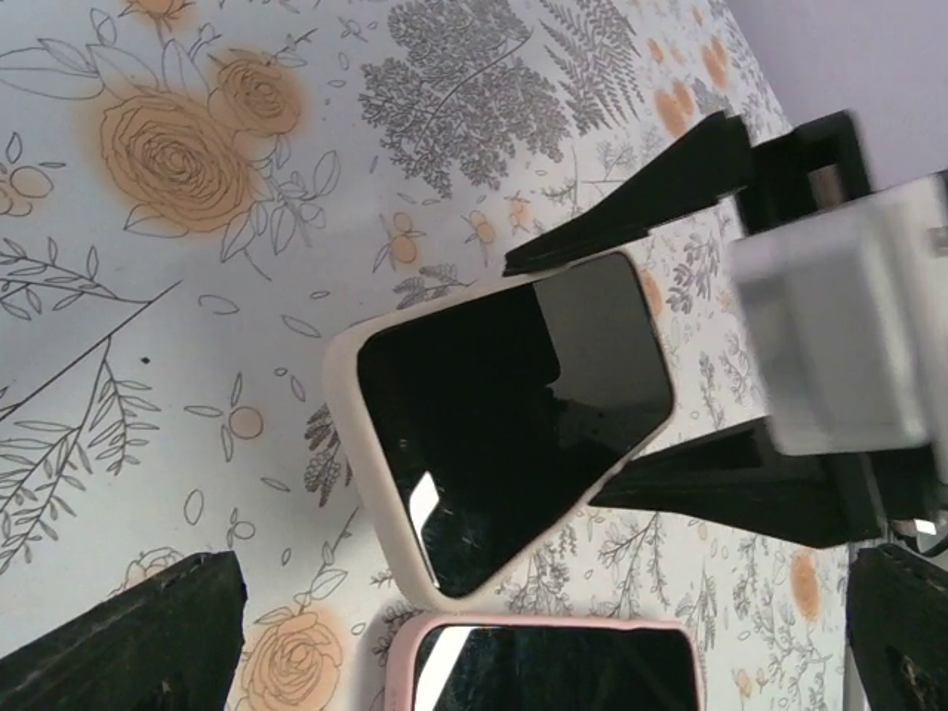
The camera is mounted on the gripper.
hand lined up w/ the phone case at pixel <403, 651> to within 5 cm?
No.
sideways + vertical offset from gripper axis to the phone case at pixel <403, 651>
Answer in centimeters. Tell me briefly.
Move 3.8 cm to the left and 7.8 cm down.
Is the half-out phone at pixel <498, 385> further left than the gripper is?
Yes.
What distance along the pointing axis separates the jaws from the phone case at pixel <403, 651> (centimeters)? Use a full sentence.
The forward offset of the phone case at pixel <403, 651> from the gripper's fingertips along the tool axis is 5.4 cm.
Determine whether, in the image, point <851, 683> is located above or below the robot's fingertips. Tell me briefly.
Point <851, 683> appears below the robot's fingertips in the image.
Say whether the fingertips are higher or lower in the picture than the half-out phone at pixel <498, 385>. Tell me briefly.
The fingertips are lower in the picture.
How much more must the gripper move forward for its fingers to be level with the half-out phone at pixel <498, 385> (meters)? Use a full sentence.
Ignoring sideways offset, the half-out phone at pixel <498, 385> is ahead of the fingertips along the tool axis by 0.087 m.
